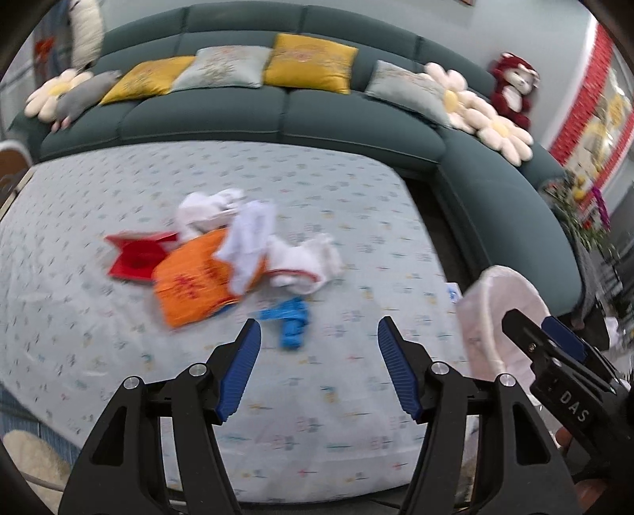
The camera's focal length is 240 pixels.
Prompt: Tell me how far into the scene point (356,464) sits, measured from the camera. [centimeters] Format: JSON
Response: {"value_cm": 17.1}

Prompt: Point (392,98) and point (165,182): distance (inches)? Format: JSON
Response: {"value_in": 39.2}

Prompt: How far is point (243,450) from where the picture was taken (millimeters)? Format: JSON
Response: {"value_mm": 164}

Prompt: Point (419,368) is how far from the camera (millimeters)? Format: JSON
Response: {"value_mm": 77}

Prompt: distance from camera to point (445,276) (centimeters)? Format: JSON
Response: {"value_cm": 92.7}

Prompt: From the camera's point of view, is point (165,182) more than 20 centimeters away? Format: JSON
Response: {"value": true}

